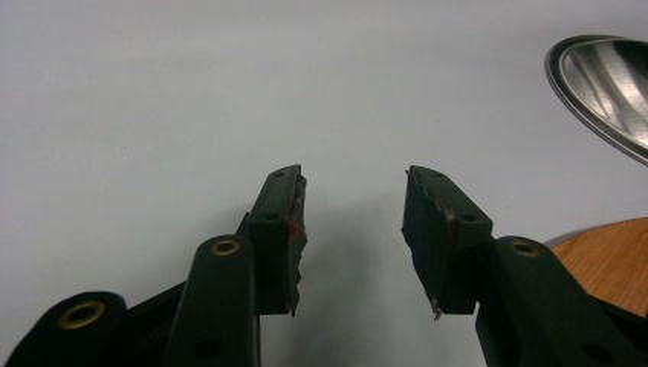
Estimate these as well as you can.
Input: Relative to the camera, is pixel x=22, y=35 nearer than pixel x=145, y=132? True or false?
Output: False.
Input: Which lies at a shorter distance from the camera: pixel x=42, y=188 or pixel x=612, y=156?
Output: Pixel x=42, y=188 is nearer the lens.
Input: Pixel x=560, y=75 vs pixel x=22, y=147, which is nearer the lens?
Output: Pixel x=22, y=147, by the look of it.
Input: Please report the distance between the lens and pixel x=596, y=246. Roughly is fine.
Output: Maybe 124mm.
